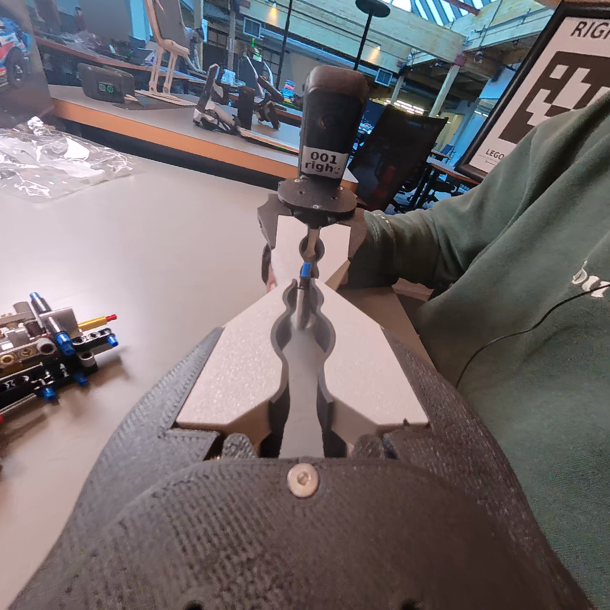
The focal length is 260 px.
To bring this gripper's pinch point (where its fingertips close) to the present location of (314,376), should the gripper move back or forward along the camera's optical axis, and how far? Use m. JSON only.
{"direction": "forward", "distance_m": 0.079}

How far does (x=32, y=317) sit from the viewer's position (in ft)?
0.56

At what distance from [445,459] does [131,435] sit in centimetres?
7.3

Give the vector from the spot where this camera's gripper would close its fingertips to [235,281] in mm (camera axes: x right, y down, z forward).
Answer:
(-84, -15, 159)

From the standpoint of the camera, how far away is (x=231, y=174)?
0.62 meters

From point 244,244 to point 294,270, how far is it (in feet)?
0.77

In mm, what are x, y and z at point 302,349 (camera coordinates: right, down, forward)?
(-2, 44, 253)

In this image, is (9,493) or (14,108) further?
(14,108)

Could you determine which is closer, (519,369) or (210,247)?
(519,369)

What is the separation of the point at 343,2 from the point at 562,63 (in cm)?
653.8

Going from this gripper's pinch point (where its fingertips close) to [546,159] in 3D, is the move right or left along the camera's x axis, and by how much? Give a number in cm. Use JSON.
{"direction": "right", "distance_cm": 23.5}

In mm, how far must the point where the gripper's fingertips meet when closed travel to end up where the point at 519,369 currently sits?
195

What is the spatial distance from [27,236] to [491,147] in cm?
86.7

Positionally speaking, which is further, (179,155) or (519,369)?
(179,155)

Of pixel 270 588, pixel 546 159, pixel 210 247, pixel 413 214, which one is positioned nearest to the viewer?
pixel 270 588

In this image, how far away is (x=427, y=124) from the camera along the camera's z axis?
2.992 ft

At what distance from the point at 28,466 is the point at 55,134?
586 mm

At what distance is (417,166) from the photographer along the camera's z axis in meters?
0.93

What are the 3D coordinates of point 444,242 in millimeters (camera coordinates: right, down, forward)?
(205, -92, 376)

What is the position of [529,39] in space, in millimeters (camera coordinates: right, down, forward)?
(4025, -4761, 4595)

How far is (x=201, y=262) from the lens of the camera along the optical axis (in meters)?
0.32

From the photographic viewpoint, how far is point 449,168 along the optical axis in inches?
123.74

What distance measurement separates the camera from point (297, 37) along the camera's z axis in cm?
498.1

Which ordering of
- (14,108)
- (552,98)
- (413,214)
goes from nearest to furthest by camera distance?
1. (413,214)
2. (14,108)
3. (552,98)

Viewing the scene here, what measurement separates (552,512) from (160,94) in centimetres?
138.6

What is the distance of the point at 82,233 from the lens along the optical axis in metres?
0.30

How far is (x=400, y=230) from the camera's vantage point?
0.37m
